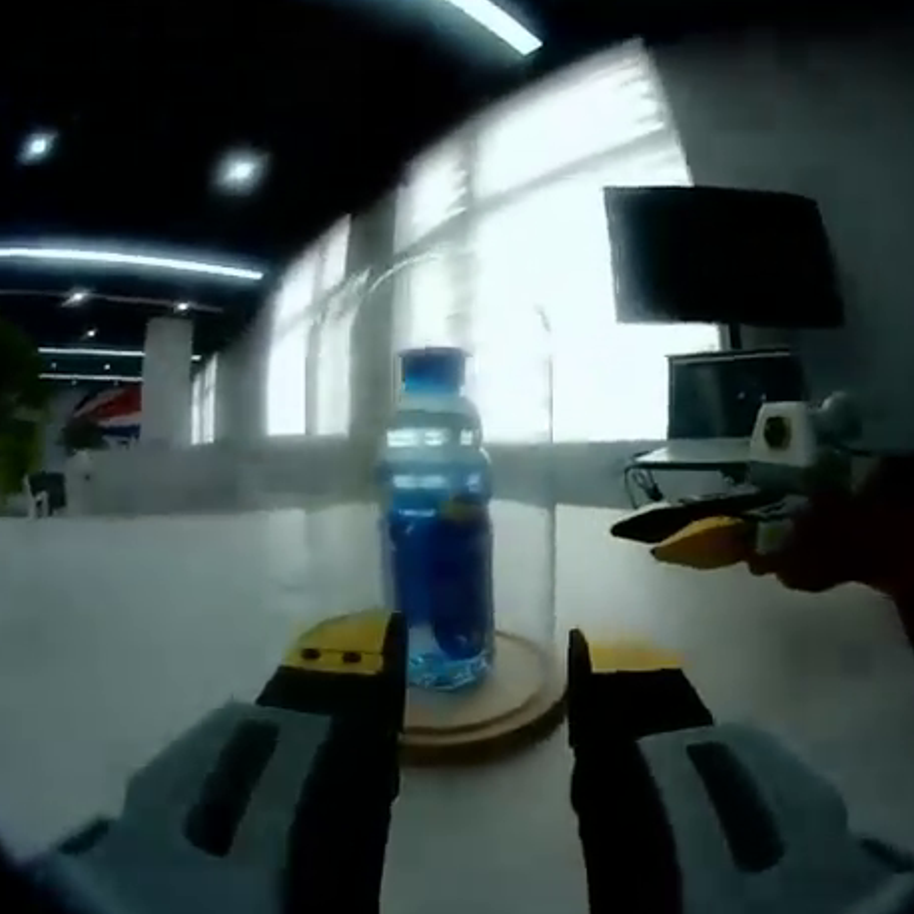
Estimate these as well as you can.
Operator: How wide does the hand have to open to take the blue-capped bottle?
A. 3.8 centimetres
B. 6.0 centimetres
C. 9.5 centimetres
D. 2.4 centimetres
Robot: B
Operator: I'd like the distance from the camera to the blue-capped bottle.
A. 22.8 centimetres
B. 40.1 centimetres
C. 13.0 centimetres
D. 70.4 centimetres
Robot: A
